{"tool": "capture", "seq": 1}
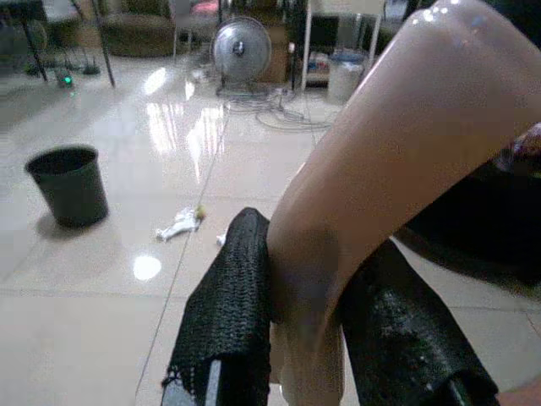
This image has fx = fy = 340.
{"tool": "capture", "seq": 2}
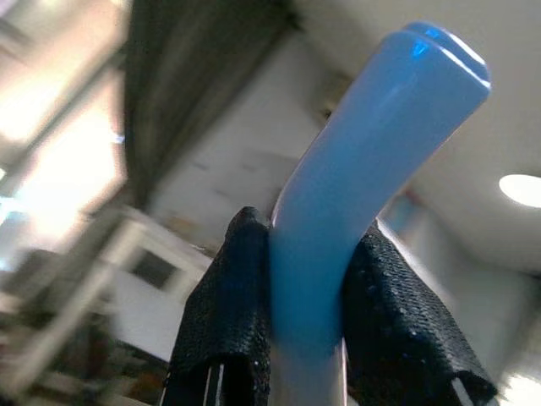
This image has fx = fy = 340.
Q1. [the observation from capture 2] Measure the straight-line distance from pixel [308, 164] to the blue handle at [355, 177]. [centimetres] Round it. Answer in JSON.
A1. {"answer_cm": 1}

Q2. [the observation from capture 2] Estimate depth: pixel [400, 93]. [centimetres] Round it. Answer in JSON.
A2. {"answer_cm": 7}

